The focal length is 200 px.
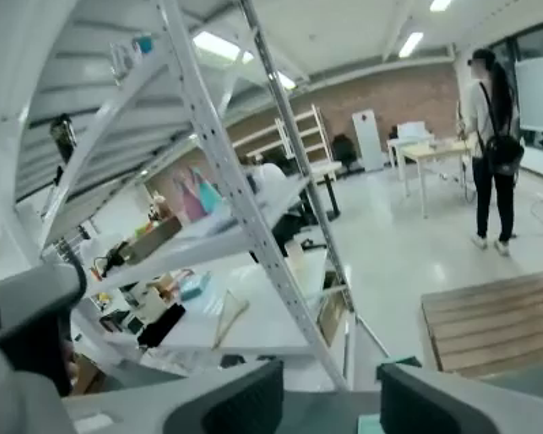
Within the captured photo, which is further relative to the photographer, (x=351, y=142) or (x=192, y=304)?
(x=351, y=142)

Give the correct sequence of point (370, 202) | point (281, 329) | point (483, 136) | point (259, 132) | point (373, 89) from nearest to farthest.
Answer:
point (281, 329)
point (483, 136)
point (370, 202)
point (373, 89)
point (259, 132)

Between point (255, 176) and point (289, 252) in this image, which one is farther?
point (289, 252)

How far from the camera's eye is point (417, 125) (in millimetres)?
3306

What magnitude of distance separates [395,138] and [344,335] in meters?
4.683

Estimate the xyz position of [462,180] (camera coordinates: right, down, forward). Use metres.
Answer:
(2.917, -0.760, 2.413)

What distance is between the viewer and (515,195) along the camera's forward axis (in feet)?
5.160

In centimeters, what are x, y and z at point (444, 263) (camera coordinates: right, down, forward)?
(141.0, 33.2, 127.6)

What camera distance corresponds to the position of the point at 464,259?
1191 mm

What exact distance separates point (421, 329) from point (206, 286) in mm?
1404

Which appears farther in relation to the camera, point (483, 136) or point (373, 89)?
point (373, 89)

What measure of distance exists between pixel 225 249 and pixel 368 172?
5.317m

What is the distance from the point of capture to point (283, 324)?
28.01 inches

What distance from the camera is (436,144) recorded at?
1.943 metres

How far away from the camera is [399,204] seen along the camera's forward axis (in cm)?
260.8

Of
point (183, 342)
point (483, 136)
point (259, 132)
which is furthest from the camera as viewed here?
point (259, 132)

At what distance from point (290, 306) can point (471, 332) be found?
95.3 centimetres

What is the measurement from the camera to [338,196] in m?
3.970

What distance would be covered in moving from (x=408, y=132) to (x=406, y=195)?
1.560 m

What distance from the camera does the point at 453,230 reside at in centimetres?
158.0

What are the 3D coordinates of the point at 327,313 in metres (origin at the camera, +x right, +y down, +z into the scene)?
(0.274, 0.499, 0.958)

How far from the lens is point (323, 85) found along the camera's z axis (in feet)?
15.686

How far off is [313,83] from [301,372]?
5.825 meters
